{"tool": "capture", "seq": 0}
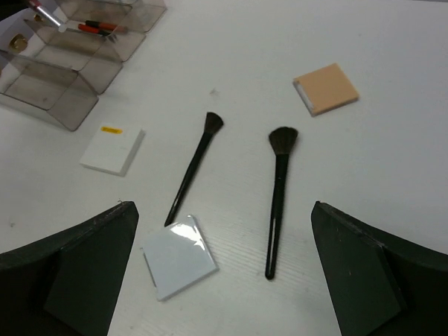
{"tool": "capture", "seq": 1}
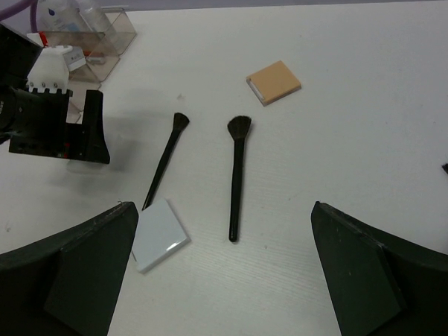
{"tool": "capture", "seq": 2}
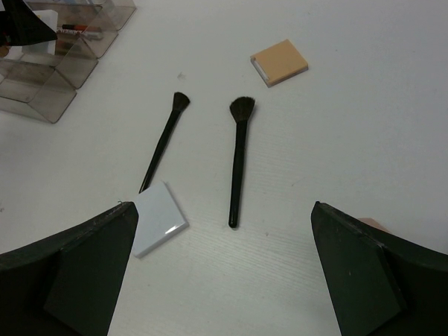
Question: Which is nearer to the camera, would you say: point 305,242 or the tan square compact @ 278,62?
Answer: Point 305,242.

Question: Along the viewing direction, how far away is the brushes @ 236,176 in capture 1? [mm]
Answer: Roughly 398 millimetres from the viewpoint.

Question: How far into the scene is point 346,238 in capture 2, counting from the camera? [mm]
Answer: About 106 millimetres from the camera.

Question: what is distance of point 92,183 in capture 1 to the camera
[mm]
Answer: Looks like 468 millimetres.

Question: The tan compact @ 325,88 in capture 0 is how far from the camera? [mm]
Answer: Roughly 403 millimetres.

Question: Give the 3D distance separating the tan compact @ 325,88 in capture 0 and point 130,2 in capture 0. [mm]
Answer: They're about 385 millimetres apart.

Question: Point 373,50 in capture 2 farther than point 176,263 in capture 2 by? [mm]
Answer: The gap is 77 millimetres.

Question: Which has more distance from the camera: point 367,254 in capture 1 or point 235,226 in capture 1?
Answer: Point 235,226 in capture 1, I'd say.

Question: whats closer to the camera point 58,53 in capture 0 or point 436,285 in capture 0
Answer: Point 436,285 in capture 0 is closest.

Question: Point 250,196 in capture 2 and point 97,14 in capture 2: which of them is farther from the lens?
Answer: Point 97,14 in capture 2 is more distant.

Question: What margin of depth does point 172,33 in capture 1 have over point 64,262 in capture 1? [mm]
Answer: Around 540 millimetres, I think.

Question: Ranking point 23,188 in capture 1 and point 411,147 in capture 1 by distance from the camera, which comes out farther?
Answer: Point 23,188 in capture 1, by depth.

